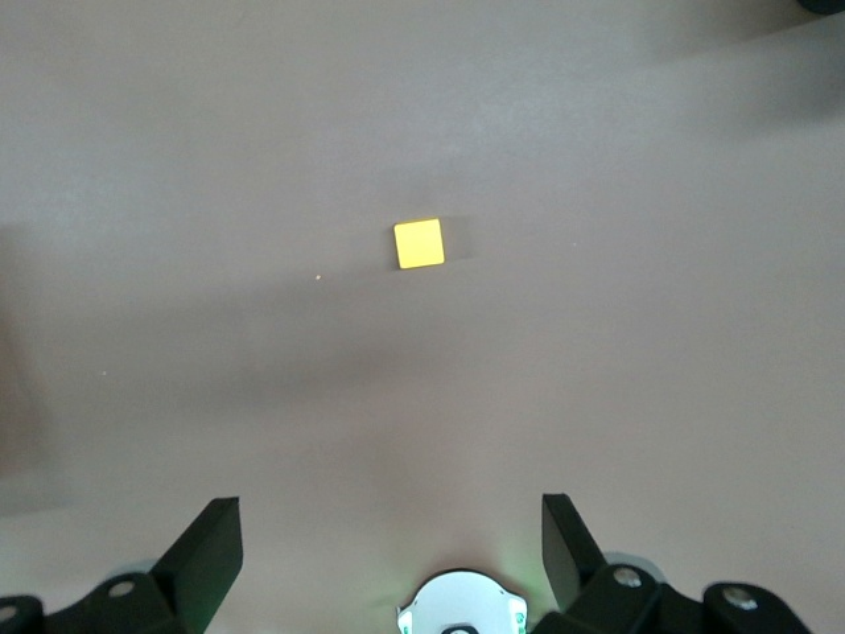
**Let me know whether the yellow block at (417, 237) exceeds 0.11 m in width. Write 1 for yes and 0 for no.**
0

